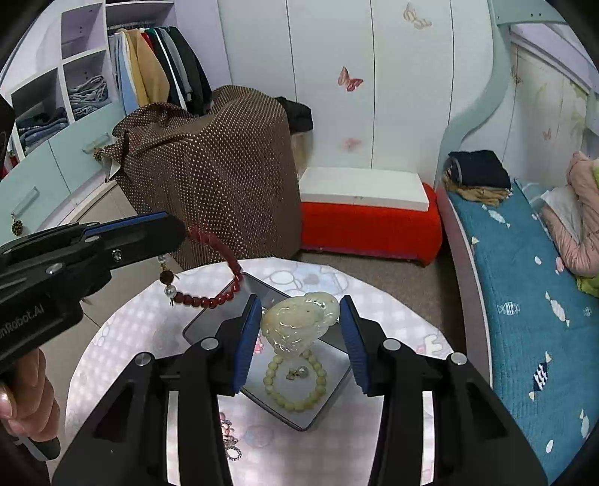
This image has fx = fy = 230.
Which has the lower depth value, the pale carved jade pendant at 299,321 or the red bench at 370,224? The pale carved jade pendant.
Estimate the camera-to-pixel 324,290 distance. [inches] 11.3 inches.
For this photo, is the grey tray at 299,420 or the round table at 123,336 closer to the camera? The grey tray.
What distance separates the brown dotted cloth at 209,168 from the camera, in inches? 20.9 inches.
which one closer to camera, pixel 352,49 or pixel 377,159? Pixel 352,49.
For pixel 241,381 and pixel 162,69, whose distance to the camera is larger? Pixel 162,69.
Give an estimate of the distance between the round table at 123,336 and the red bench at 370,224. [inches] 39.3 inches.
